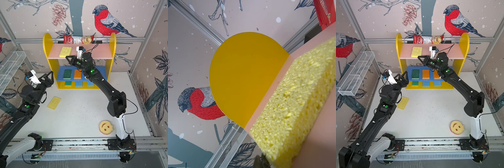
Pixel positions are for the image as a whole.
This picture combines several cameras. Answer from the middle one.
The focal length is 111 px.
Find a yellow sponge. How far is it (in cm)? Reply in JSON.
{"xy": [300, 105], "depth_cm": 8.7}
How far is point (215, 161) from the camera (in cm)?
51.7
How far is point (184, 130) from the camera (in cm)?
53.0
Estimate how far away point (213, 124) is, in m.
0.57
